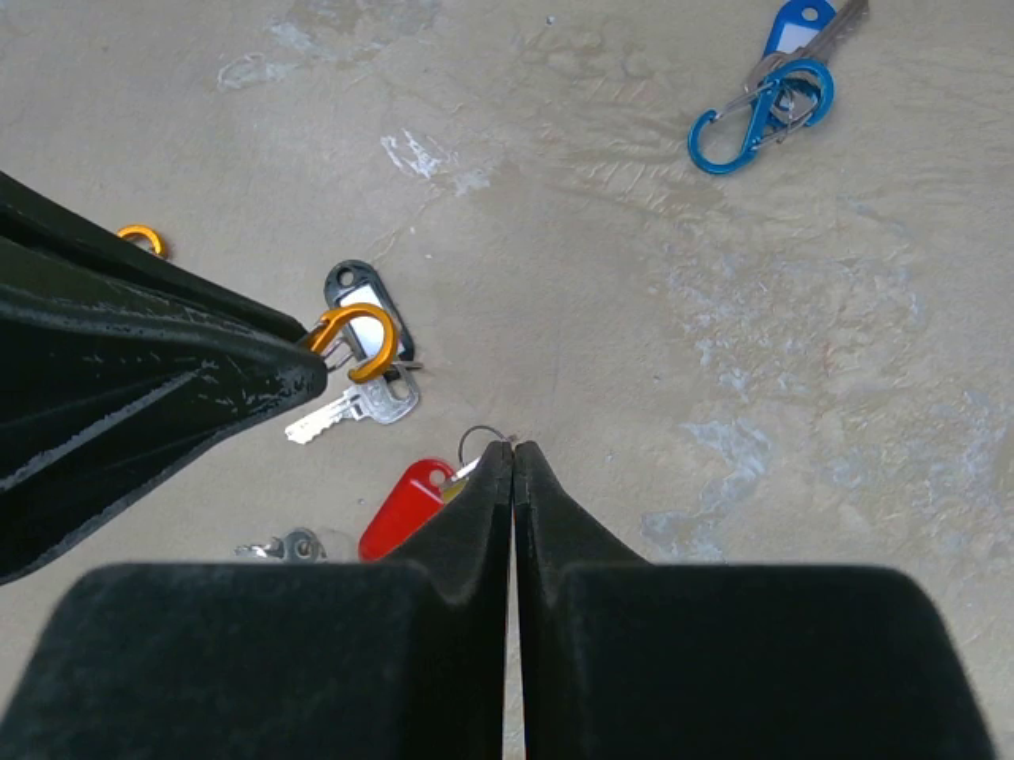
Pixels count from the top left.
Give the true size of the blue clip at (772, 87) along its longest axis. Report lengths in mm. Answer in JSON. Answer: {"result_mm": 52}
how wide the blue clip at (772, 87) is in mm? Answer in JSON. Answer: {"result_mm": 20}
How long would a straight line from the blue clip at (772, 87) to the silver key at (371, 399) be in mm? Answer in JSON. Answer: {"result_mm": 179}
